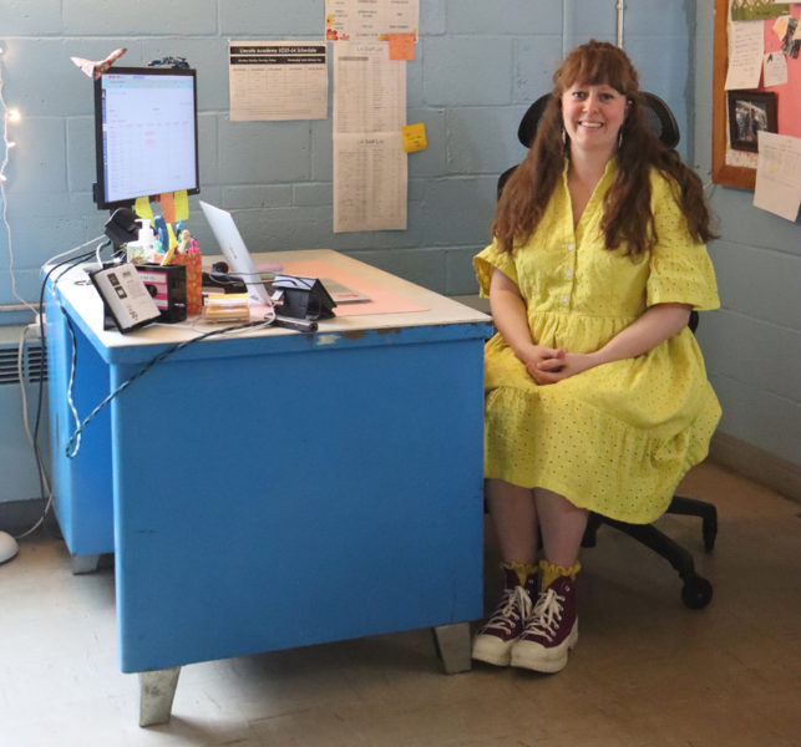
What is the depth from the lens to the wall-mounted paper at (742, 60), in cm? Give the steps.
Edges: (747, 21), (743, 89)
Actual span across the line of sight ≈ 19.3 cm
Span in pixels = √((747 − 743)² + (89 − 21)²) = 68 px
Focal length ≈ 1200 px
Depth = focal length × actual span ÷ span in pixels = 1200 × 19.3 ÷ 68 = 340.6 cm
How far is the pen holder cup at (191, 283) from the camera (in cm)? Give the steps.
Edges: (186, 252), (189, 316)
Actual span across the line of sight ≈ 12.5 cm
Span in pixels = √((189 − 186)² + (316 − 252)²) = 64 px
Depth = focal length × actual span ÷ span in pixels = 1200 × 12.5 ÷ 64 = 234.4 cm
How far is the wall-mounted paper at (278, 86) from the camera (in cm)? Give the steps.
Edges: (229, 79), (328, 80)
Actual span across the line of sight ≈ 27.2 cm
Span in pixels = √((328 − 229)² + (80 − 79)²) = 99 px
Depth = focal length × actual span ÷ span in pixels = 1200 × 27.2 ÷ 99 = 329.7 cm
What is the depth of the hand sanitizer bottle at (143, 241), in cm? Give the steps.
Edges: (139, 218), (138, 263)
Actual span across the line of sight ≈ 9.2 cm
Span in pixels = √((139 − 138)² + (263 − 218)²) = 45 px
Depth = focal length × actual span ÷ span in pixels = 1200 × 9.2 ÷ 45 = 245.3 cm
